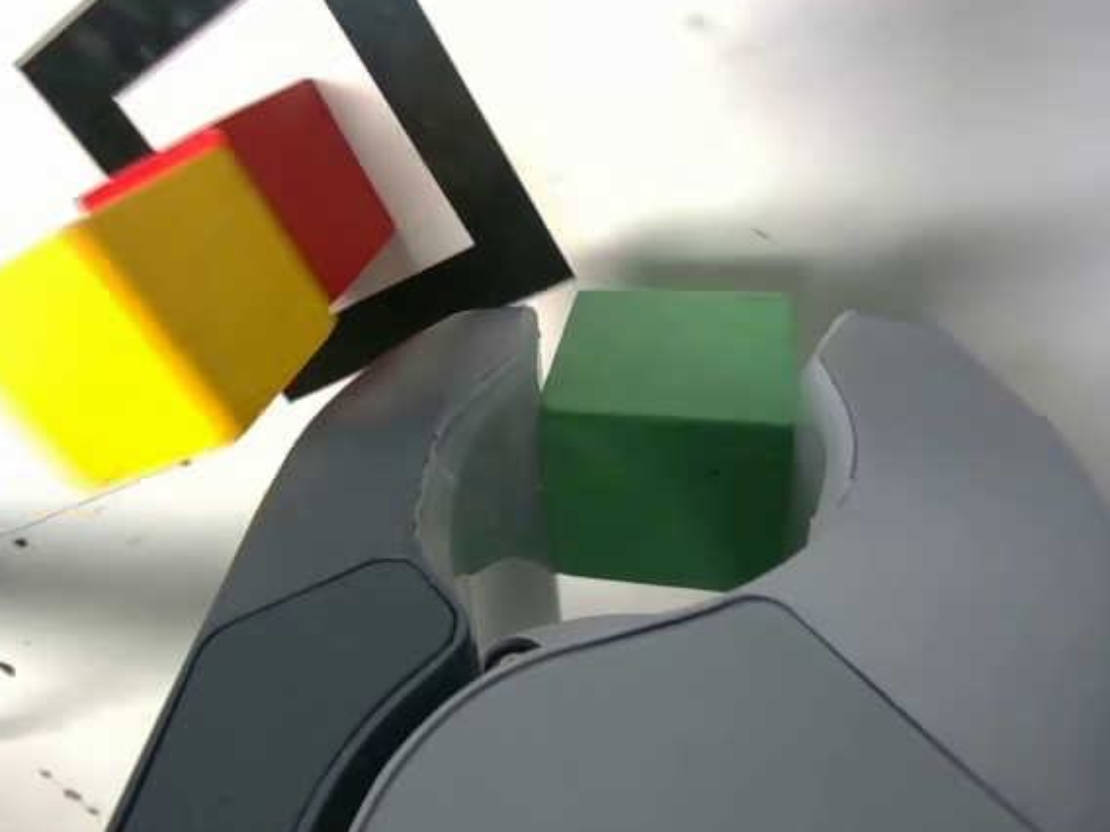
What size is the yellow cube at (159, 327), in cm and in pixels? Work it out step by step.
Physical span ≈ 5.4 cm
Edges: (18, 410), (295, 248)
Span in the image = √((295 - 18)² + (410 - 248)²) = 321 px
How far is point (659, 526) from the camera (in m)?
0.118
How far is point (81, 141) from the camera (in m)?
0.190
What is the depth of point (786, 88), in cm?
15.2
